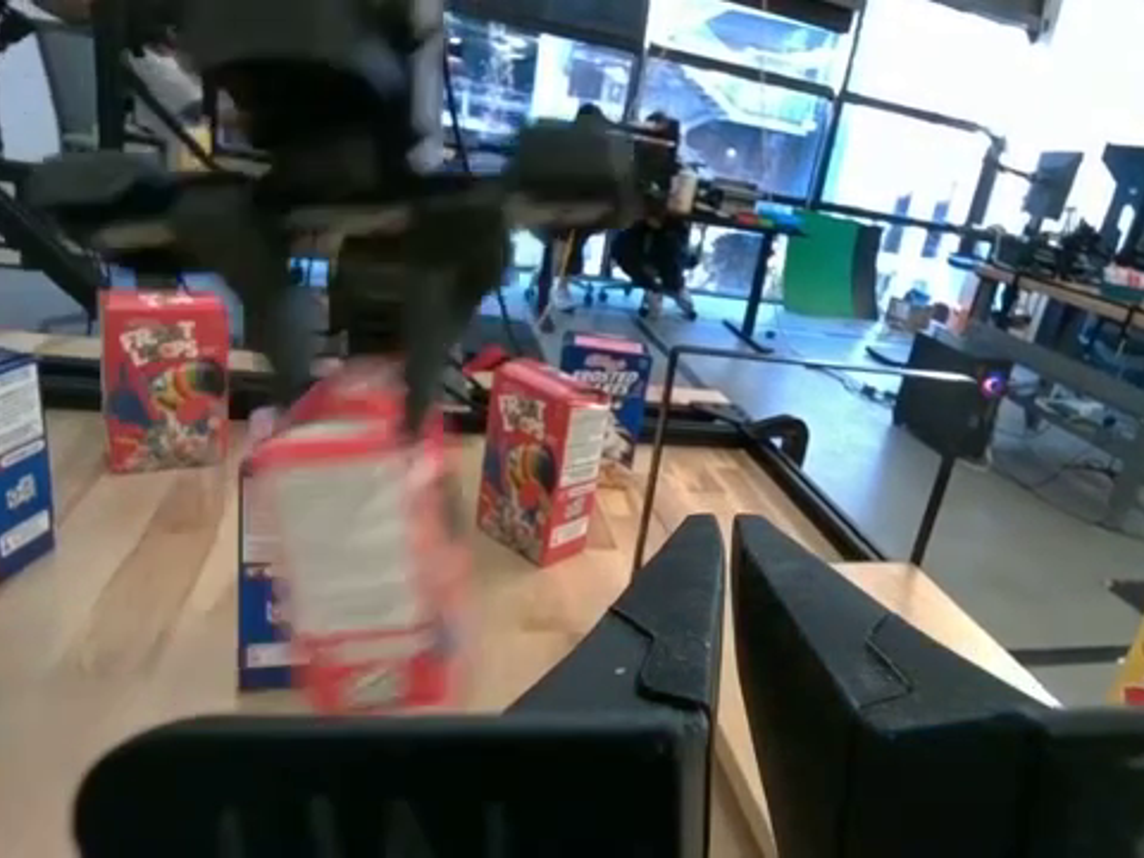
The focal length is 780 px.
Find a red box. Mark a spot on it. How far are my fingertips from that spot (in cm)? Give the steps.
Where the fingertips would meet: pixel (745, 555), depth ≈ 10.9 cm
Red box: pixel (165, 349), depth ≈ 52.6 cm
Forward = object depth − fingertip depth = 52.6 − 10.9 = 41.7 cm
Right of the fingertips ≈ -35.6 cm
Down from the fingertips ≈ -7.0 cm
Straight-line distance = √(forward² + right² + down²) = √(41.7² + (-35.6)² + (-7.0)²) = 55.3 cm
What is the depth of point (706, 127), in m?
4.624
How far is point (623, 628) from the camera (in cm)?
7.1
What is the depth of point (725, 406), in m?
0.878
